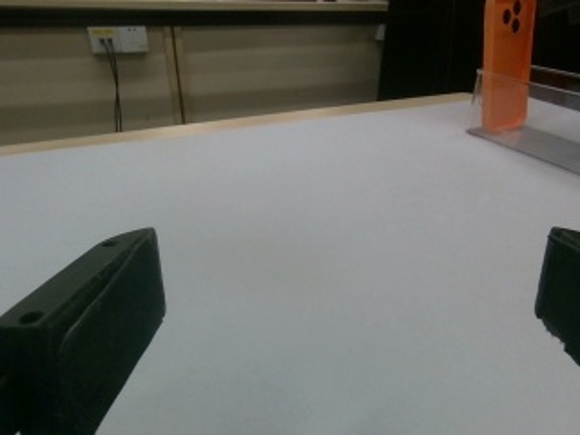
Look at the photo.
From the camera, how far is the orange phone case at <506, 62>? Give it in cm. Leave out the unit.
44.5
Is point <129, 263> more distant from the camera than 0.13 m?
No.
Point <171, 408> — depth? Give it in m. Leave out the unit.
0.170
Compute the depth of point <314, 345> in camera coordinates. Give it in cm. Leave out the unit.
19.9
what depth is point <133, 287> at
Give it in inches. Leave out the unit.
3.2
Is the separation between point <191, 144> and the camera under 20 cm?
No.
